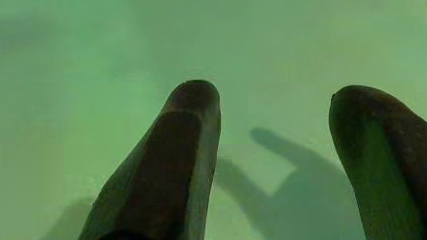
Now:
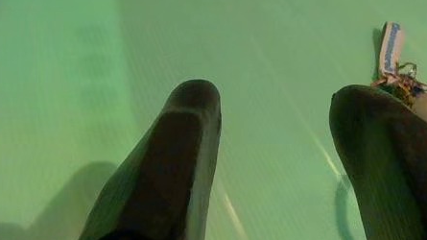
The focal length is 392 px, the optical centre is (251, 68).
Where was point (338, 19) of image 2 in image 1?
hidden
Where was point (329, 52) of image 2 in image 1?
hidden
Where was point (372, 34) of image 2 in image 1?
hidden
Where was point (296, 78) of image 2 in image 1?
hidden
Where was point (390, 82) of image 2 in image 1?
out of view
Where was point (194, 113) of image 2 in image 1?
on the gripper
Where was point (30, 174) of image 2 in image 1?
out of view
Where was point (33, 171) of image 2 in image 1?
out of view
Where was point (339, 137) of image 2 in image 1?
on the gripper
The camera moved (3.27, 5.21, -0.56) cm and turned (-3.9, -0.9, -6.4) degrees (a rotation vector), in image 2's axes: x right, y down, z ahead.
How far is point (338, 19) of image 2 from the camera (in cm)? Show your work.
In image 1: hidden, so can't triangulate
Estimated depth ~ 29.2 cm
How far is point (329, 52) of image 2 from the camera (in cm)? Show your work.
In image 1: hidden, so can't triangulate
Estimated depth ~ 26.3 cm
